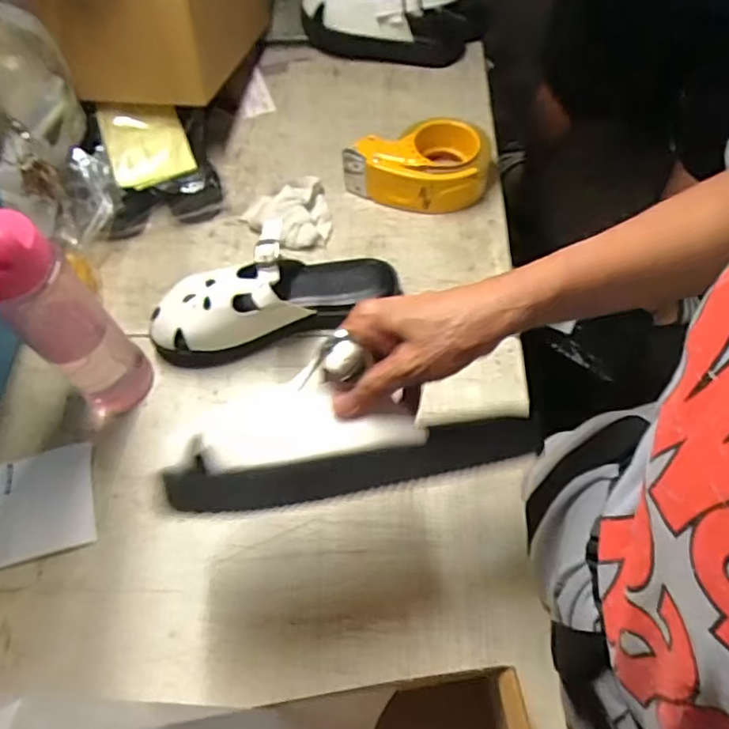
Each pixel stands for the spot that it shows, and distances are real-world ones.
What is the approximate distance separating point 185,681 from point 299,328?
0.331 meters

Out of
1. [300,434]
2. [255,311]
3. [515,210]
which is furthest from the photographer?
[515,210]

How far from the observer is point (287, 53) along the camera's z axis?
2.756ft

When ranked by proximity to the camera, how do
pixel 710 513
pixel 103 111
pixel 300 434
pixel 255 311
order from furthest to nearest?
pixel 103 111 > pixel 255 311 > pixel 300 434 > pixel 710 513

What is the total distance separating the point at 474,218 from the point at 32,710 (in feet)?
1.989

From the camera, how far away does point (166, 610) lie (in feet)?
1.627

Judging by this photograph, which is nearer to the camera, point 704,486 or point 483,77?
point 704,486

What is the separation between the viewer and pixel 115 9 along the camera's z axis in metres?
0.583

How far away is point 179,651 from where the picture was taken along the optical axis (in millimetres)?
479

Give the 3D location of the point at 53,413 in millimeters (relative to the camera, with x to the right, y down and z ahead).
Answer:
(-316, 49, 585)

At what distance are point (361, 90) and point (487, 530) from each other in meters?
0.629

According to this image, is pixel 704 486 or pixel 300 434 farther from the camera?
pixel 300 434

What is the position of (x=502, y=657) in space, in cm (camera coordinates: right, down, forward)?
(11.1, 23.6, 46.4)

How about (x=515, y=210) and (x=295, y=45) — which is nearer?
(x=295, y=45)

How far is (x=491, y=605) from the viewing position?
483 millimetres

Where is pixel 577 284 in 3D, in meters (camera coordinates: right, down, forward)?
(0.122, -0.046, 0.329)

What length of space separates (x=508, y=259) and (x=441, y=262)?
75 mm

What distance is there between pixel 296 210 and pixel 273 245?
12.9 centimetres

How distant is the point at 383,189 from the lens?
0.673m

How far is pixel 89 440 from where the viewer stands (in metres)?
0.572

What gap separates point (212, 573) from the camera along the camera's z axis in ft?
1.654

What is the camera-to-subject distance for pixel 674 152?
1.529 metres

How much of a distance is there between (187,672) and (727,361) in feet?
1.490
